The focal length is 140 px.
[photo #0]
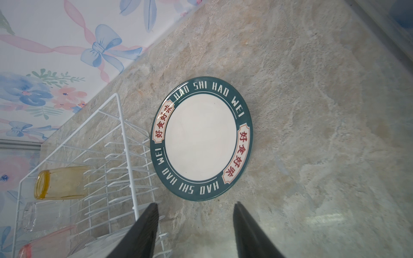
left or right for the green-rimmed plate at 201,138 Right.
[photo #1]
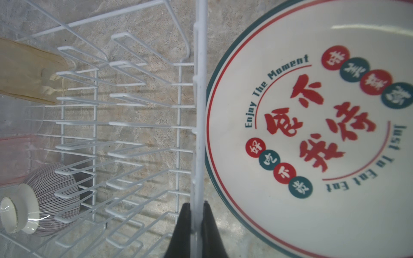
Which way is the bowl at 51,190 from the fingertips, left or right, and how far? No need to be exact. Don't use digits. Left by two hundred five millimetres.
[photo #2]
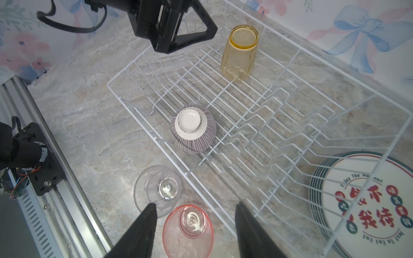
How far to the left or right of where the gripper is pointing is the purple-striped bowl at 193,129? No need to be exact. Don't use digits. Left by two millimetres.
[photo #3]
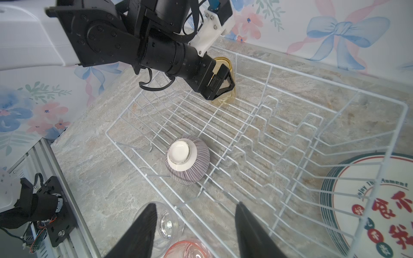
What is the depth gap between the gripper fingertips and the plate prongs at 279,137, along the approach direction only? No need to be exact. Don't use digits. Two hundred thirty-seven millimetres.
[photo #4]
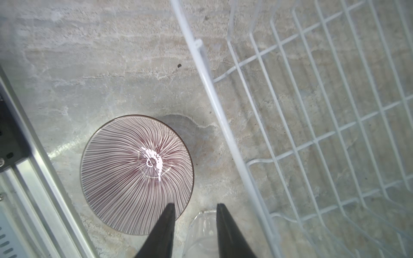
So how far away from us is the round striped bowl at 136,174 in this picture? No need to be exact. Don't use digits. One hundred seventy-five millimetres.
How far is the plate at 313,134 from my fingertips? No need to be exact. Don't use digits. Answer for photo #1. One hundred eighteen millimetres.
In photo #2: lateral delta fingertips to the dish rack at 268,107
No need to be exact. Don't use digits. Right by one hundred ninety-two millimetres.
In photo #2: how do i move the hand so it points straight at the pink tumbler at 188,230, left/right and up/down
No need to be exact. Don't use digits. Left by eleven millimetres / down by two hundred thirty-five millimetres.
